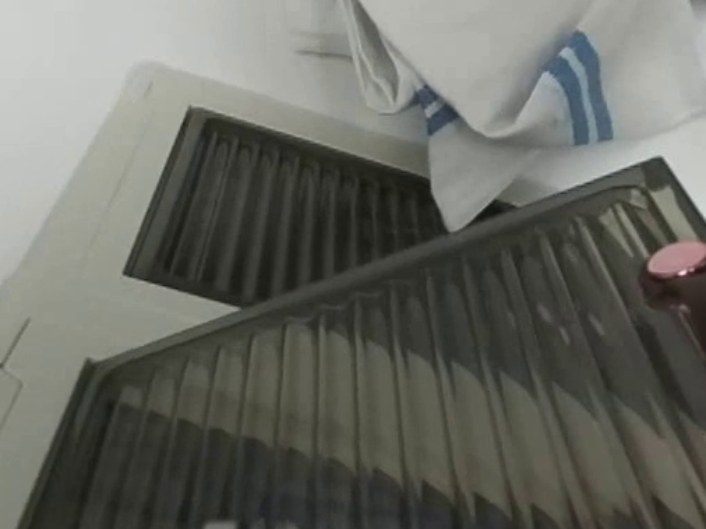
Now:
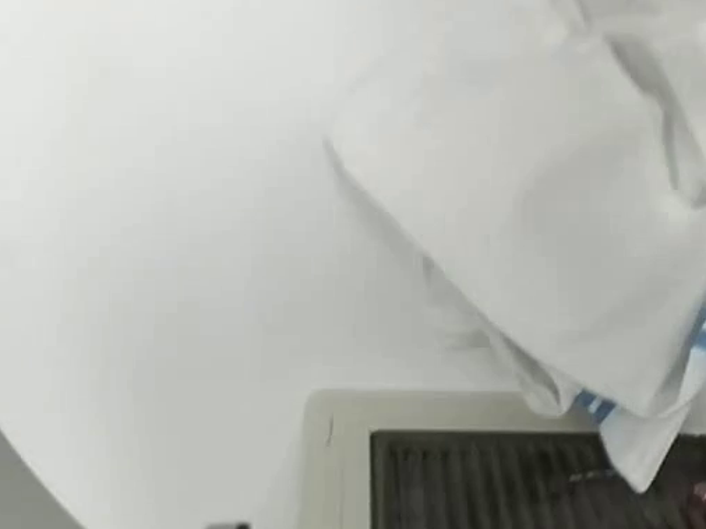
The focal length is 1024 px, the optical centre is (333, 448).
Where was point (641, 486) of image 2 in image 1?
[455, 225]
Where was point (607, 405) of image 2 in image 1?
[445, 112]
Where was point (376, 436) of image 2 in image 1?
[193, 111]
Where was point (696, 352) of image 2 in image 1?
[547, 78]
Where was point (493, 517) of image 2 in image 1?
[296, 212]
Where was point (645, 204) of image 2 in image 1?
out of view
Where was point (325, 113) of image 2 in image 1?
out of view
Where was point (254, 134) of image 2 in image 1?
out of view
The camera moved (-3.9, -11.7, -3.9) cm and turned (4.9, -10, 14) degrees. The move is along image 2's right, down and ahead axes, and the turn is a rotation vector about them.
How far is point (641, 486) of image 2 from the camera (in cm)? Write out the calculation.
In image 1: (455, 225)
Lens distortion: small
Without the rotation = (455, 225) rotated by (-4.9, 10, -14) degrees = (588, 264)
Disparity in y = 264 − 486 = -222 px
Pixels from centre = 264 − 448 = -184 px
Depth = (focal length × move down − pixels from centre × move ahead) ÷ disparity = (1024 × (-11.7) − (-184) × (-3.9)) ÷ (-222) = (-11980.8 − 717.6) ÷ (-222) = -12698.4 ÷ (-222) = 57.2 cm
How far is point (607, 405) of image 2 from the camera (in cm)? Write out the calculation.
In image 1: (445, 112)
Lens distortion: small
Without the rotation = (445, 112) rotated by (-4.9, 10, -14) degrees = (549, 159)
Disparity in y = 159 − 405 = -246 px
Pixels from centre = 159 − 448 = -289 px
Depth = (focal length × move down − pixels from centre × move ahead) ÷ disparity = (1024 × (-11.7) − (-289) × (-3.9)) ÷ (-246) = (-11980.8 − 1127.1) ÷ (-246) = -13107.9 ÷ (-246) = 53.3 cm
